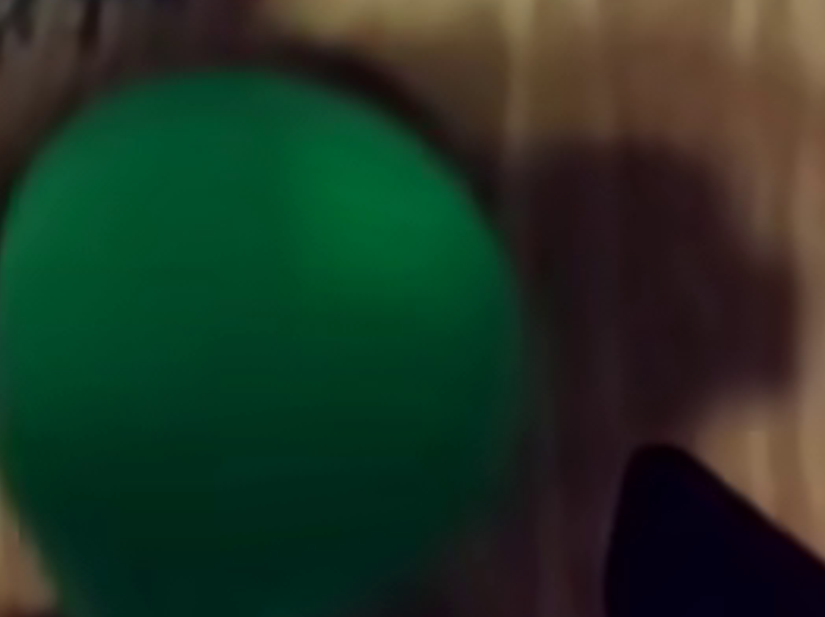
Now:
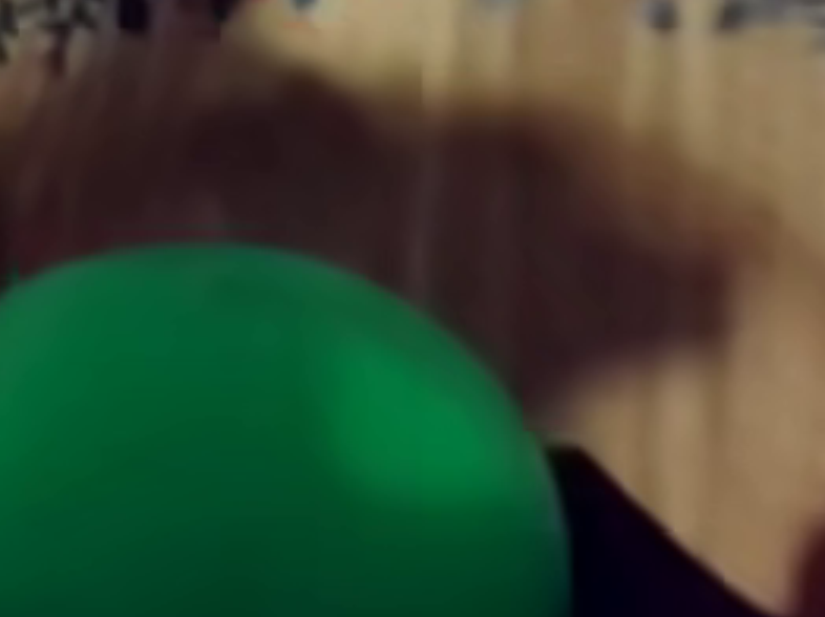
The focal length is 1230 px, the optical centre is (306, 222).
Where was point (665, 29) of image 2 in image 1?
out of view
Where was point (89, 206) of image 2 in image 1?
hidden
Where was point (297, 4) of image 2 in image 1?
out of view
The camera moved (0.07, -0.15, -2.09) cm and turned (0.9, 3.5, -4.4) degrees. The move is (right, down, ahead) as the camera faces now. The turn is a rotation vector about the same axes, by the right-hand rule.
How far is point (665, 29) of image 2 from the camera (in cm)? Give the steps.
In image 1: out of view, so can't triangulate
Depth by eye ≈ 17.0 cm
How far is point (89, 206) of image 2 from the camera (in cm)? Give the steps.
In image 1: hidden, so can't triangulate
Depth by eye ≈ 18.2 cm
